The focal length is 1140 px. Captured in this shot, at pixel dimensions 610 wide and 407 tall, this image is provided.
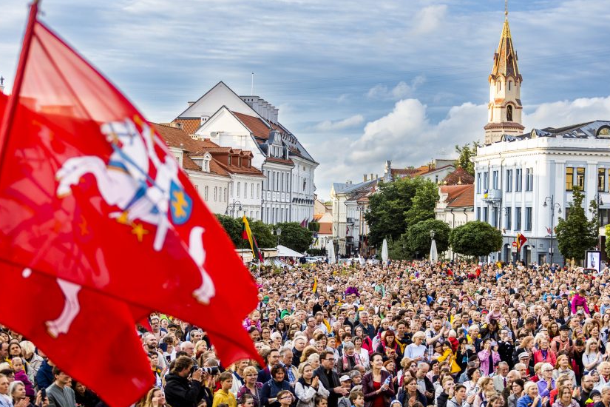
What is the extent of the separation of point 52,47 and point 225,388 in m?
6.86

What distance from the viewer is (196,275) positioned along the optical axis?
19.8 ft

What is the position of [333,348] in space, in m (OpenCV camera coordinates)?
(0.38, 1.95, 15.34)

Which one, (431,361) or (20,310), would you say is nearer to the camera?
(20,310)

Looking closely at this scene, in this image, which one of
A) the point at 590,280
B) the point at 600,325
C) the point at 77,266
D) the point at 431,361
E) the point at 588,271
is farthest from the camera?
the point at 588,271

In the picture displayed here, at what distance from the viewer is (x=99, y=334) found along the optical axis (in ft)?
20.8

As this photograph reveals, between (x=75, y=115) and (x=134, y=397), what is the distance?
161 cm

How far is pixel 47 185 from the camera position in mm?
5808

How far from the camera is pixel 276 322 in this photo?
2095 centimetres

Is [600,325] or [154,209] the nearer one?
[154,209]

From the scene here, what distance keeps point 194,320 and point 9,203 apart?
1.13 m

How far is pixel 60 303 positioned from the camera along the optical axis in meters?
6.34

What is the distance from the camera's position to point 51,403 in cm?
1075

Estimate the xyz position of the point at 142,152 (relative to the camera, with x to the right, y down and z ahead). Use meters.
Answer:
(-0.85, -0.27, 5.98)

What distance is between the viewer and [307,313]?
20.7 metres

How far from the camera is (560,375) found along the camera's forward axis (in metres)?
14.2

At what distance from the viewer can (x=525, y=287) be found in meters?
32.4

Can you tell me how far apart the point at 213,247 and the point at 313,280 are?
99.8ft

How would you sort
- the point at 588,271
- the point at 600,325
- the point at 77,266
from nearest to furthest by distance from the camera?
the point at 77,266 < the point at 600,325 < the point at 588,271

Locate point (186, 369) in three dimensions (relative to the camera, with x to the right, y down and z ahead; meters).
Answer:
(-1.21, 1.70, 11.69)

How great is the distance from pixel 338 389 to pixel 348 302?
11.6 m

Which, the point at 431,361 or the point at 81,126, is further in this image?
the point at 431,361

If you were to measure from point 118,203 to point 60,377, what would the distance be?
536 cm
